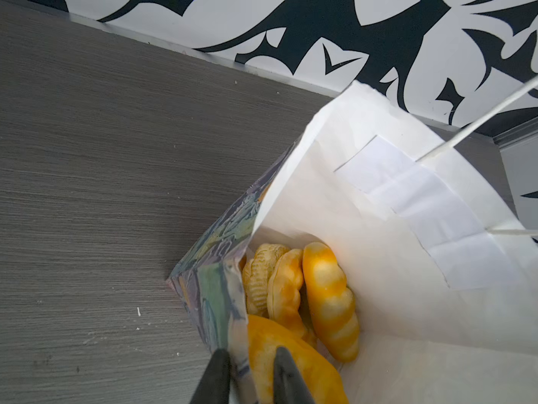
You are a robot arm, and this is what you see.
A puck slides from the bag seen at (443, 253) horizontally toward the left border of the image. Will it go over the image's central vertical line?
Yes
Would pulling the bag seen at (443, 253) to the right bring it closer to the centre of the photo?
No
